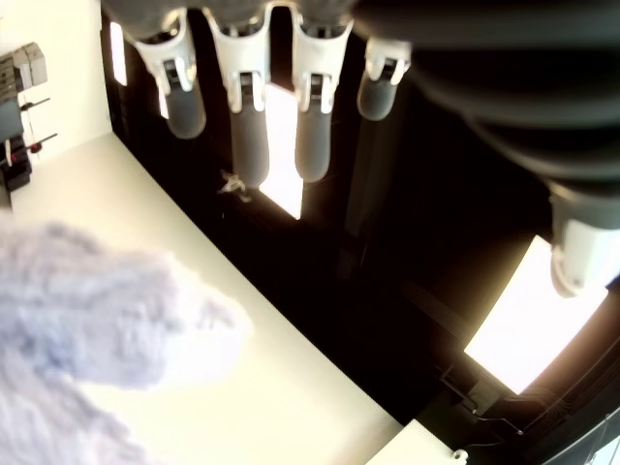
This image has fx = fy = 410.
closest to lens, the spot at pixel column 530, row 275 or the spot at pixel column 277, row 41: The spot at pixel column 530, row 275
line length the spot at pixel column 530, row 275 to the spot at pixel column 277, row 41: 2.68 m
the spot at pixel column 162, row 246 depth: 3.90 m
